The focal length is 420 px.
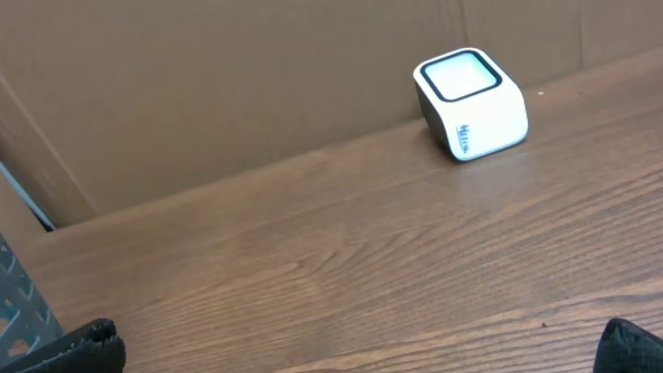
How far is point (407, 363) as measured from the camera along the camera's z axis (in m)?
0.28

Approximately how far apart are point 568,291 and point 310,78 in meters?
0.42

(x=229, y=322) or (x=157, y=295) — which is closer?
(x=229, y=322)

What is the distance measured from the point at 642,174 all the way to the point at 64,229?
79.0cm

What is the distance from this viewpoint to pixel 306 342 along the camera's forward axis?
32.2cm

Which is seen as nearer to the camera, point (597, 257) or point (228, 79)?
point (597, 257)

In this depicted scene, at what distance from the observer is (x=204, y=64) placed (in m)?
0.58

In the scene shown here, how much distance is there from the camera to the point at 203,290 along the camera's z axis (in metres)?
0.42

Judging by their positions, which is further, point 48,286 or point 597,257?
point 48,286

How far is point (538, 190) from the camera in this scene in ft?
1.27

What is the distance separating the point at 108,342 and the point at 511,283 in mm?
282

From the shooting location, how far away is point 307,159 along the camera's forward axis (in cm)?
61.4

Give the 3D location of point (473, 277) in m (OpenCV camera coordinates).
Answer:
(0.110, 0.070, 0.323)

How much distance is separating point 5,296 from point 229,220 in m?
0.29

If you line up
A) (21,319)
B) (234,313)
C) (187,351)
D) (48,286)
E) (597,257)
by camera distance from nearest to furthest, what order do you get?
(21,319), (597,257), (187,351), (234,313), (48,286)

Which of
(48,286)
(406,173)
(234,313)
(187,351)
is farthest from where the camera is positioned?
(48,286)

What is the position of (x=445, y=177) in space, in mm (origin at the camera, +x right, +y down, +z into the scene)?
(123, -10, 456)

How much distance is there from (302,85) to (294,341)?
0.38 m

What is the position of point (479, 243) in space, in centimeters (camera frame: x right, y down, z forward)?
(12.4, 4.8, 35.2)

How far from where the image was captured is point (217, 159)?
2.148ft

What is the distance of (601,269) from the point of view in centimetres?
29.1

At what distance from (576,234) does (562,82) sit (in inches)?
12.51

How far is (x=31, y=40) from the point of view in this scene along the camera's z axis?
0.57 metres
